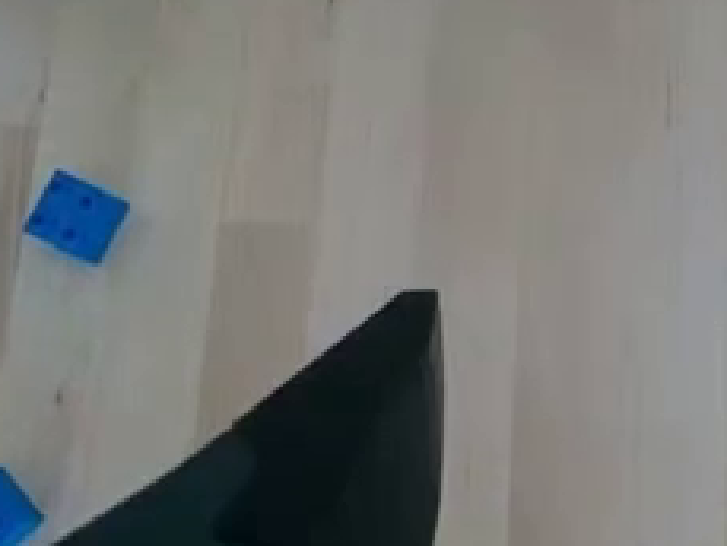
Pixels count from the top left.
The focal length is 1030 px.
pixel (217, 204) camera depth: 0.507 m.
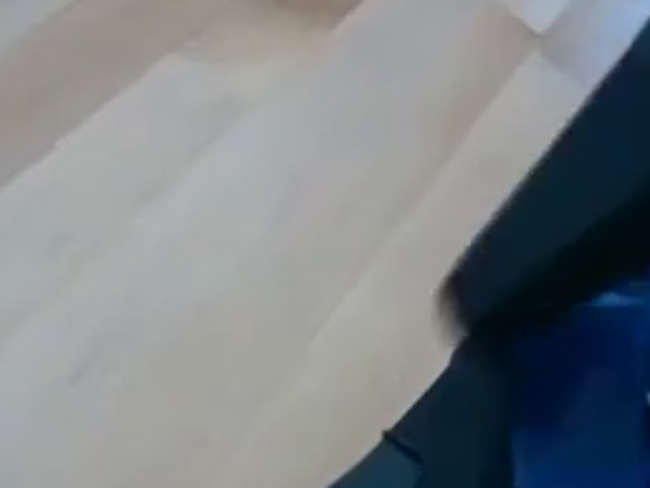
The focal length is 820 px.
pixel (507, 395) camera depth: 0.089 m.
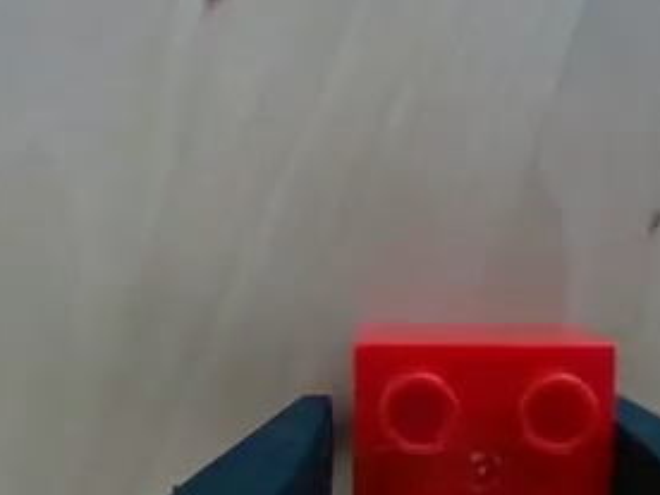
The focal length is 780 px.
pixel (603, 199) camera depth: 0.113 m.
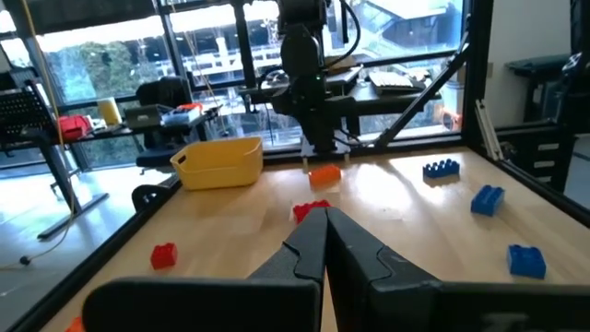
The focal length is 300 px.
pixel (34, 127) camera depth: 2.086 m.
